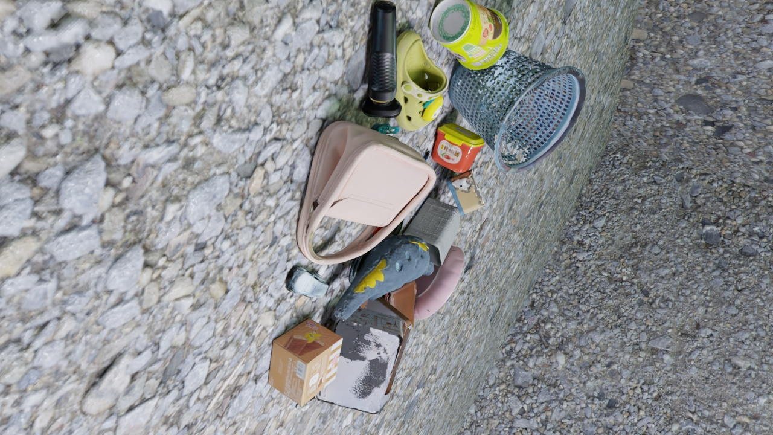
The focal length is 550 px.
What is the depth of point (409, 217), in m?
1.125
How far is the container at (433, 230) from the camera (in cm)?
122.2
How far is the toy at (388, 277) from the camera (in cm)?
107.1
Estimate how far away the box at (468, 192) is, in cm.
123.6
